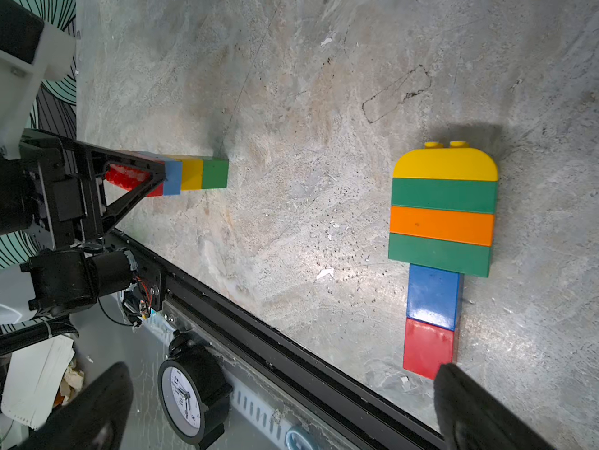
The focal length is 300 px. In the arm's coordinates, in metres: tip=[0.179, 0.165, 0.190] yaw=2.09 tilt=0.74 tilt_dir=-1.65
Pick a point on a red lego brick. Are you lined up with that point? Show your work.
Red lego brick: pixel (429, 343)
Going straight down, the gripper lands at: (412, 271)
Offset right in the image ≈ 0.012 m
Offset up in the image ≈ -0.047 m
Image right, in the arm's axes = (cos(yaw), sin(yaw)) = (cos(2.09), sin(2.09)) = (-0.496, 0.868)
Image up, in the arm's axes = (-sin(yaw), cos(yaw)) = (-0.868, -0.496)
Move = offset right × image right + offset up × image up = 0.012 × (-0.496, 0.868) + (-0.047) × (-0.868, -0.496) = (0.035, 0.034) m
Target = tip + move = (0.179, 0.165) + (0.035, 0.034) = (0.214, 0.199) m
Length of the move = √(0.035² + 0.034²) = 0.049 m
Lined up (within 0.02 m)? 0.049 ≥ 0.02, so no
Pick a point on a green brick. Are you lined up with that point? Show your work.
Green brick: pixel (440, 254)
Going straight down, the gripper lands at: (412, 271)
Offset right in the image ≈ 0.017 m
Offset up in the image ≈ 0.014 m
Image right, in the arm's axes = (cos(yaw), sin(yaw)) = (cos(2.09), sin(2.09)) = (-0.496, 0.868)
Image up, in the arm's axes = (-sin(yaw), cos(yaw)) = (-0.868, -0.496)
Move = offset right × image right + offset up × image up = 0.017 × (-0.496, 0.868) + 0.014 × (-0.868, -0.496) = (-0.021, 0.008) m
Target = tip + move = (0.179, 0.165) + (-0.021, 0.008) = (0.158, 0.173) m
Length of the move = √((-0.021)² + 0.008²) = 0.022 m
Lined up (within 0.02 m)? 0.022 ≥ 0.02, so no
